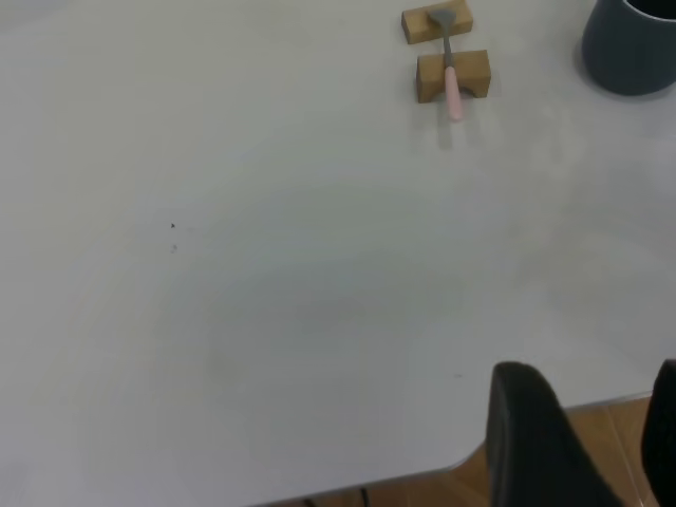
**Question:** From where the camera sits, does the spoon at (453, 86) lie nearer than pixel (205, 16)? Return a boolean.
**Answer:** True

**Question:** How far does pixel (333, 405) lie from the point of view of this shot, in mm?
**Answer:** 467mm.

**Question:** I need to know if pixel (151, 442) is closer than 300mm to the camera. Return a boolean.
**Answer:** False

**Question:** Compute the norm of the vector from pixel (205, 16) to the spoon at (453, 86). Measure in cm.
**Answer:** 27.1cm.

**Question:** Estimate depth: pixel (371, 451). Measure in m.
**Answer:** 0.451m.

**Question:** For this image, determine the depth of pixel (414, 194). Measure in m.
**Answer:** 0.542m.

